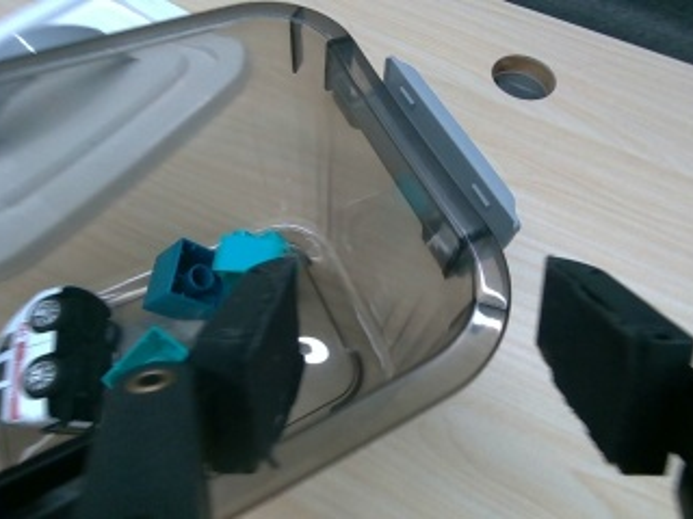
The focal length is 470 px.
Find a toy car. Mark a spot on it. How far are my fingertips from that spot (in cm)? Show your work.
Where the fingertips would meet: at (415, 286), depth ≈ 11.2 cm
Toy car: at (55, 344), depth ≈ 19.7 cm
Forward = object depth - fingertip depth = 19.7 - 11.2 = 8.5 cm
Right of the fingertips ≈ -14.5 cm
Down from the fingertips ≈ 3.0 cm
Distance = √(forward² + right² + down²) = √(8.5² + (-14.5)² + 3.0²) = 17.1 cm
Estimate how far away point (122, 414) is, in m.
0.061
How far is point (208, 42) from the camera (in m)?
0.180
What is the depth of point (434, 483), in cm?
22.4
